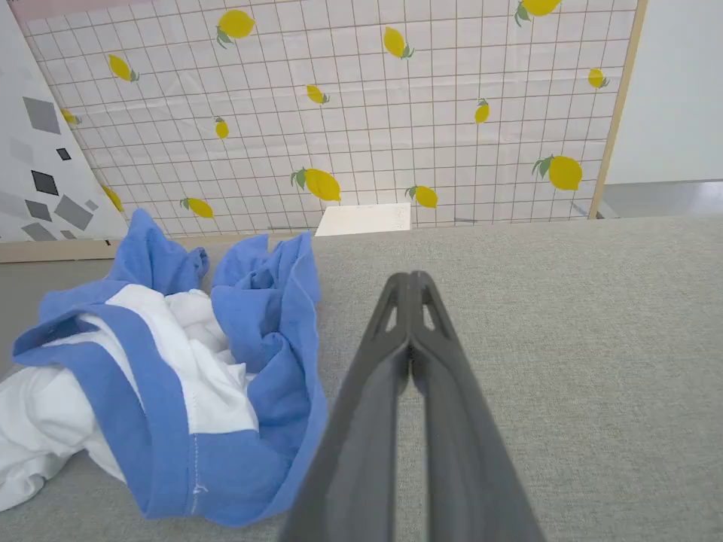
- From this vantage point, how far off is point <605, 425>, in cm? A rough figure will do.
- 20 cm
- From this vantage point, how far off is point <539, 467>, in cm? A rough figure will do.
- 19 cm
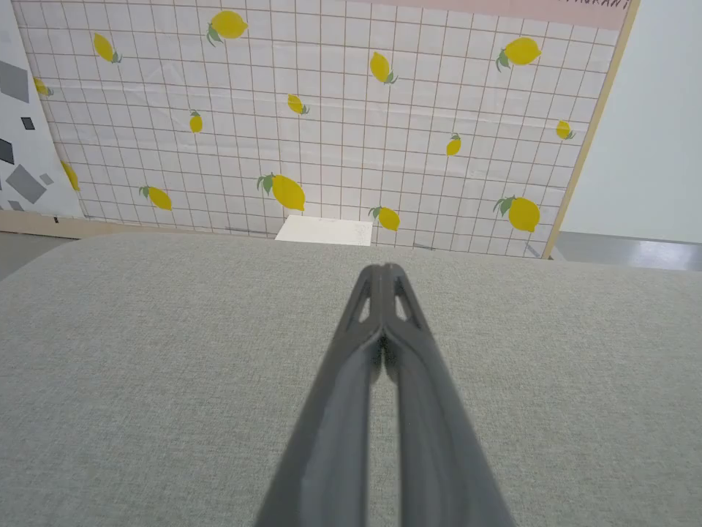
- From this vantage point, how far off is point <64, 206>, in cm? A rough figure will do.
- 100 cm
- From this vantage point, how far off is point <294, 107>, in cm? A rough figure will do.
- 79 cm
